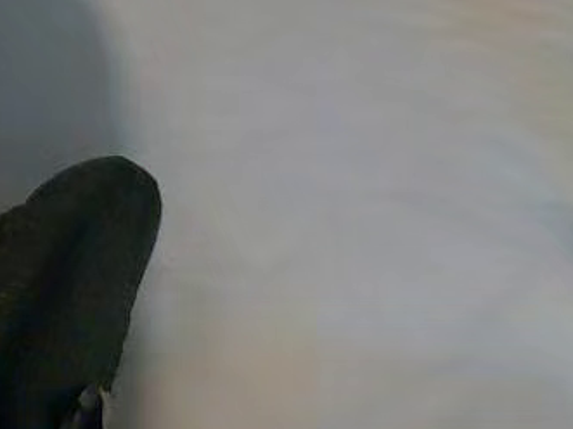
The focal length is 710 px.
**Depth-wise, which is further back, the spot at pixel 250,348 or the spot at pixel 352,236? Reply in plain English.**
The spot at pixel 352,236 is further.

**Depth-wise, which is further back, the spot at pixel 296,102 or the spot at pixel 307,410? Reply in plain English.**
The spot at pixel 296,102 is further.

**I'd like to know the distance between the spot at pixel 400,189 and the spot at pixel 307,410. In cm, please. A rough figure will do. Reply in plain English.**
Roughly 16 cm in a straight line.

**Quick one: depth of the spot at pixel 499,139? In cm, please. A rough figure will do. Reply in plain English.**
Close to 46 cm.

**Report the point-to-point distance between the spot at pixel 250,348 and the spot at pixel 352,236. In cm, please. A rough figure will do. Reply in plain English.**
9 cm

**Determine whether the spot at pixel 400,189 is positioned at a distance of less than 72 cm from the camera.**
yes

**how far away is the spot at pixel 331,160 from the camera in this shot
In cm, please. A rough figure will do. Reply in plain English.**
It's roughly 45 cm from the lens.

